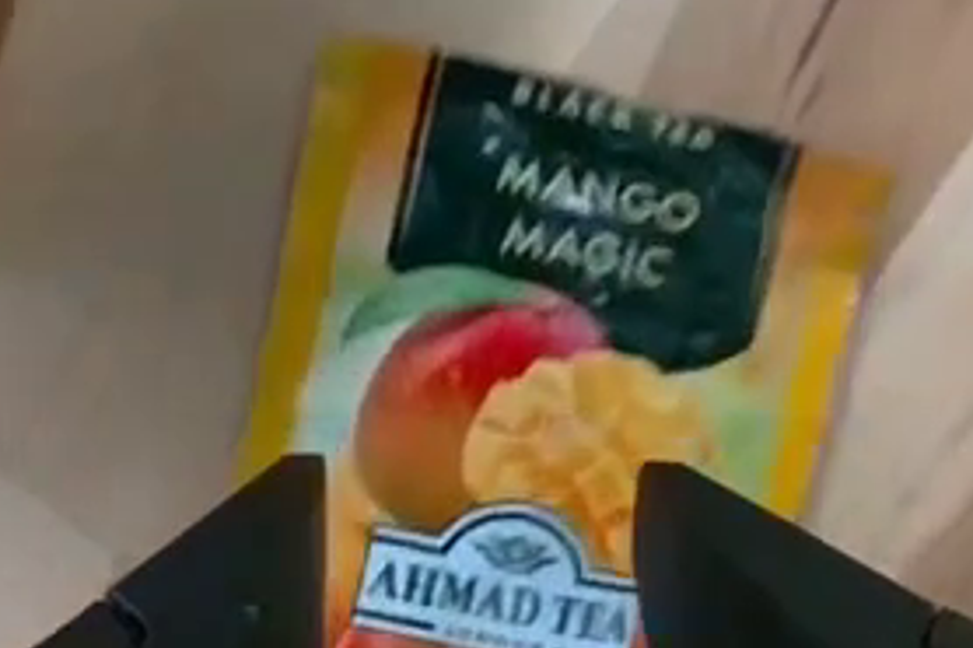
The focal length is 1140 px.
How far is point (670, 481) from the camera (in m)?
0.100
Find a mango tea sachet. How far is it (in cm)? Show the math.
Pixel: (551, 383)
Endpoints: (266, 346), (812, 471)
Apparent size = √((812 − 266)² + (471 − 346)²) = 560 px
Physical size ≈ 6.5 cm
Depth = focal length × physical size / apparent size = 1140 × 6.5 / 560 = 13.2 cm
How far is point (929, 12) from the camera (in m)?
0.130
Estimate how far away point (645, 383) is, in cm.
12.9
